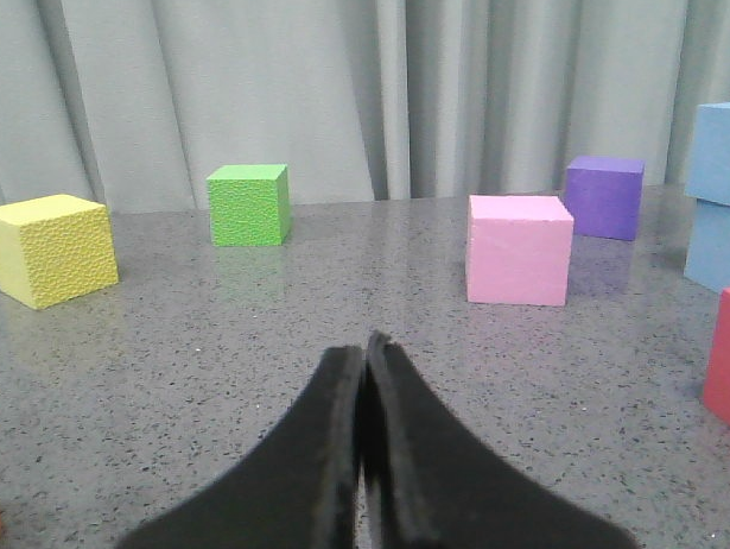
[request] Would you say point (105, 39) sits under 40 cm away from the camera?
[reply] No
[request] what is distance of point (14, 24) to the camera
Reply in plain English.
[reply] Point (14, 24) has a depth from the camera of 53 cm.
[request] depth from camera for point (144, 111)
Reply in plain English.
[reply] From the viewpoint of this photo, point (144, 111) is 58 cm away.
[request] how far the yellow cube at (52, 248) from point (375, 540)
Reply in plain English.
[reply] Measured in 3D, the distance from the yellow cube at (52, 248) to point (375, 540) is 37 cm.
